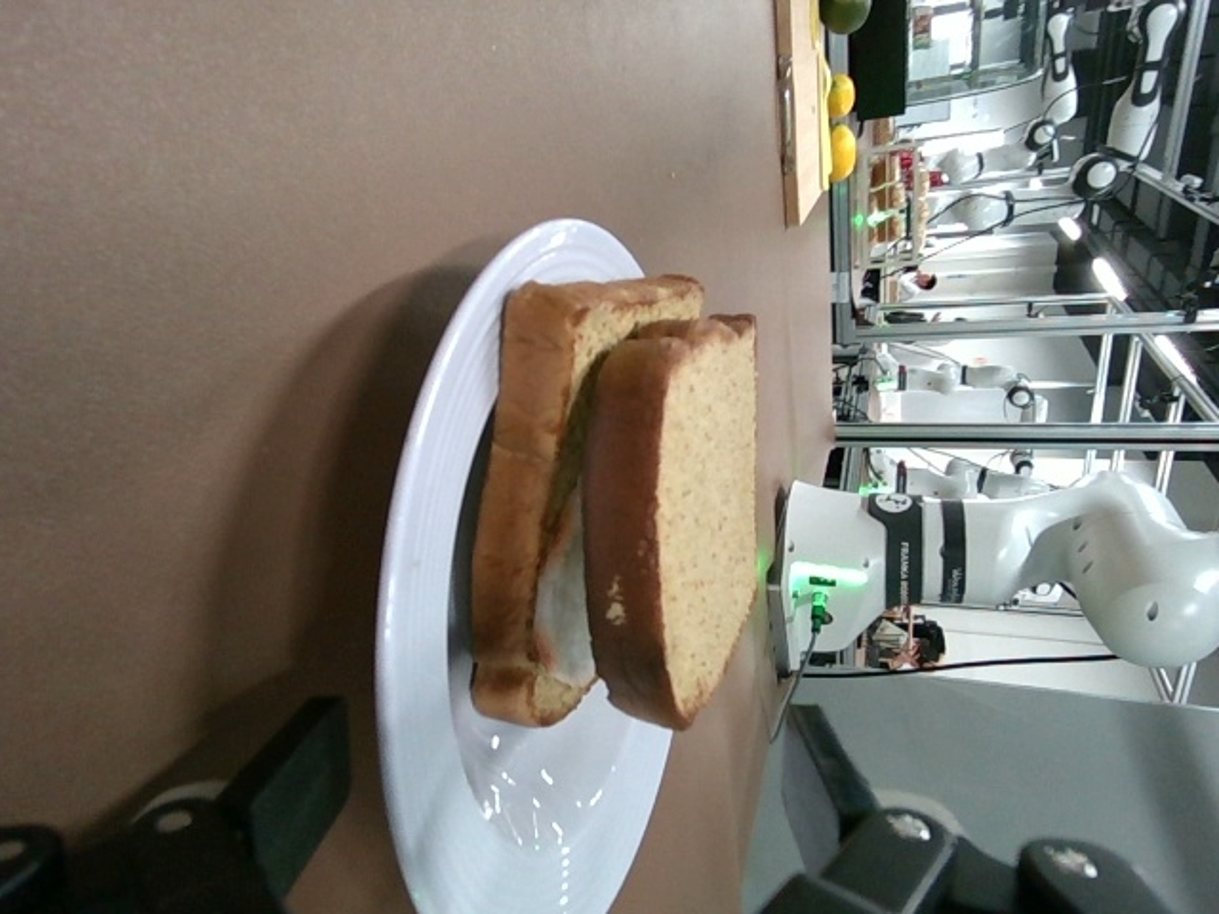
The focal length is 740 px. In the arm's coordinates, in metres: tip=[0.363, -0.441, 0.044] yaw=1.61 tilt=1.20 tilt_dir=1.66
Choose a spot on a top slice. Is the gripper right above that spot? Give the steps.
Top slice: at (671, 511)
Where the gripper would land: (373, 714)
Gap right in the picture ≈ 0.027 m
Gap up in the picture ≈ 0.050 m
Picture right, in the arm's axes = (cos(yaw), sin(yaw)) = (cos(1.61), sin(1.61)) = (-0.039, 0.999)
Picture up, in the arm's axes = (-sin(yaw), cos(yaw)) = (-0.999, -0.039)
Move = gap right × picture right + gap up × picture up = 0.027 × (-0.039, 0.999) + 0.050 × (-0.999, -0.039) = (-0.051, 0.025) m
Goal = tip + move = (0.363, -0.441) + (-0.051, 0.025) = (0.312, -0.416) m
Distance to move = √((-0.051)² + 0.025²) = 0.057 m
Lined up (within 0.02 m)? 0.057 ≥ 0.02, so no
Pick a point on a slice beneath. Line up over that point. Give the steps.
Slice beneath: at (538, 496)
Where the gripper would land: (373, 714)
Gap right in the picture ≈ 0.020 m
Gap up in the picture ≈ 0.054 m
Picture right, in the arm's axes = (cos(yaw), sin(yaw)) = (cos(1.61), sin(1.61)) = (-0.039, 0.999)
Picture up, in the arm's axes = (-sin(yaw), cos(yaw)) = (-0.999, -0.039)
Move = gap right × picture right + gap up × picture up = 0.020 × (-0.039, 0.999) + 0.054 × (-0.999, -0.039) = (-0.055, 0.018) m
Goal = tip + move = (0.363, -0.441) + (-0.055, 0.018) = (0.308, -0.423) m
Distance to move = √((-0.055)² + 0.018²) = 0.058 m
Lined up already (within 0.02 m)? 0.058 ≥ 0.02, so no
